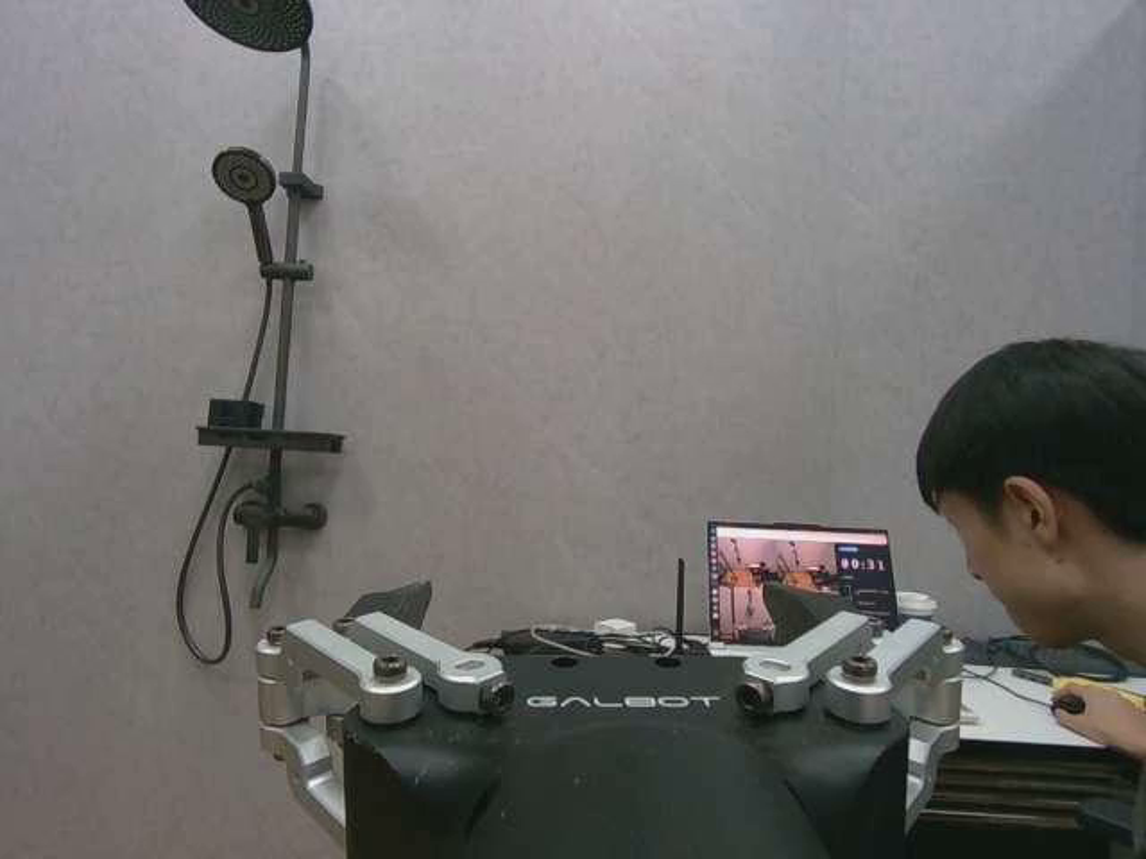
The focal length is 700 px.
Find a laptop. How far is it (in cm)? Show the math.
Position in the image: (758, 562)
Edge pixels: (710, 586), (893, 580)
Size in pixels = √((893 − 710)² + (586 − 580)²) = 183 px
Physical size ≈ 34.0 cm
Distance from the camera = focal length × physical size / size in pixels = 700 × 34.0 / 183 = 130.1 cm
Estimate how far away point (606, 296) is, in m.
1.528
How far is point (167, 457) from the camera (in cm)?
154.9
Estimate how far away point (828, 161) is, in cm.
152.0
